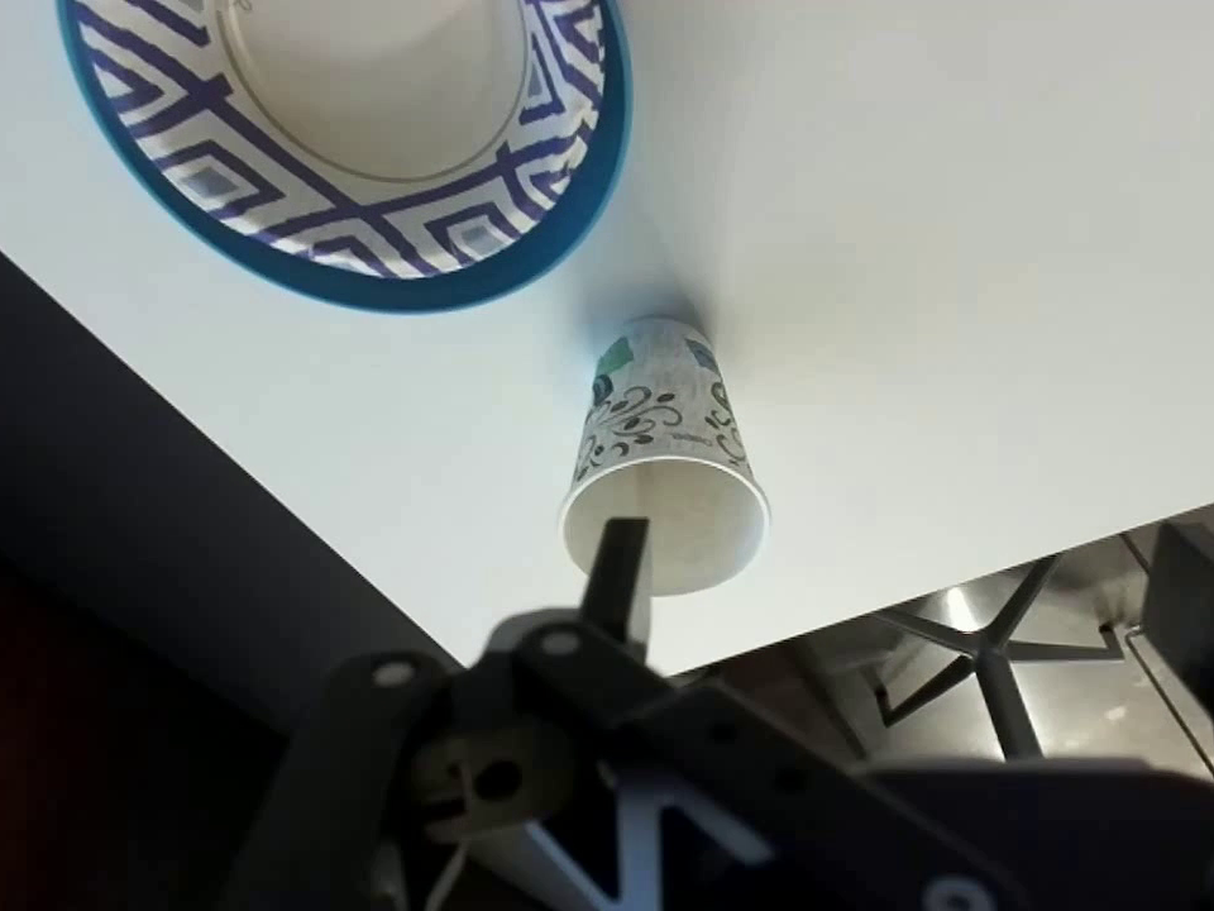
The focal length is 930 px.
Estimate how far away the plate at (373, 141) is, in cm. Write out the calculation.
Actual span ≈ 16.4 cm
Edge pixels: (120, 156), (619, 156)
Span in the image = 619 − 120 = 499 px
Distance = focal length × actual span / span in the image = 930 × 16.4 / 499 = 30.6 cm
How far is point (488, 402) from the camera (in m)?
0.48
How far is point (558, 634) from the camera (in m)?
0.12
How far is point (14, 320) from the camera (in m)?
0.69
